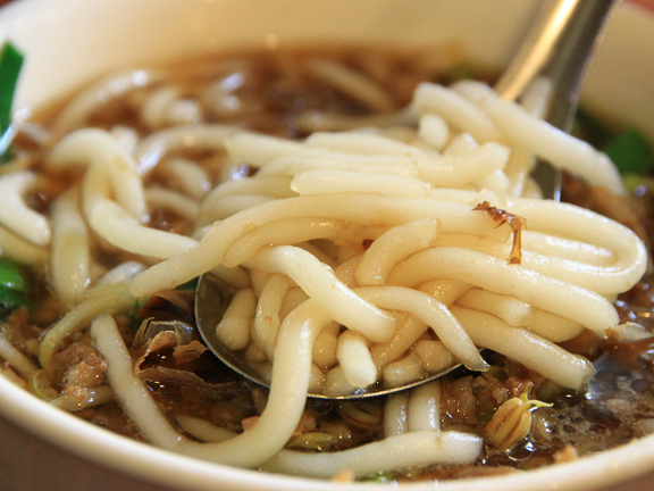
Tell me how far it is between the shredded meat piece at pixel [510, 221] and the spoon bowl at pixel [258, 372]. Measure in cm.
Around 4.3 cm.

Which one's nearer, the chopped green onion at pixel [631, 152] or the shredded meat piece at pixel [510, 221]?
The shredded meat piece.

